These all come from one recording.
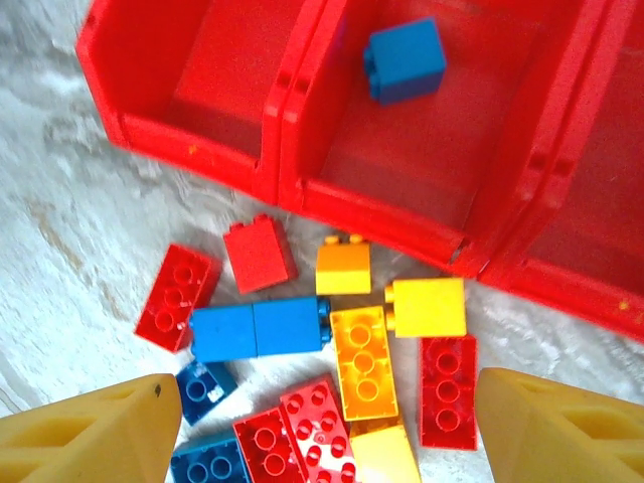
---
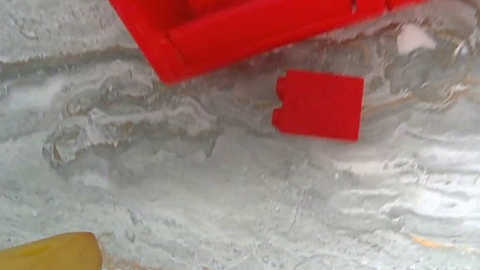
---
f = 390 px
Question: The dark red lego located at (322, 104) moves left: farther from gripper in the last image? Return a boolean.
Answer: False

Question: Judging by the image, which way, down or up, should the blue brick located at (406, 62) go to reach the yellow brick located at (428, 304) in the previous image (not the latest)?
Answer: Down

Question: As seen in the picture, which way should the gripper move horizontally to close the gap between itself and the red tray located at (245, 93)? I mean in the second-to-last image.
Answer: Left

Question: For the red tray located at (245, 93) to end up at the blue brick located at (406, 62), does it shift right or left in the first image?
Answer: Right

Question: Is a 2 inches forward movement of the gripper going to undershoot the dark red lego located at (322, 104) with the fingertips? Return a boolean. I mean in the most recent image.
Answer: True

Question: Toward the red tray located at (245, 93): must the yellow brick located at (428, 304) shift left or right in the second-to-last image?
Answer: Left

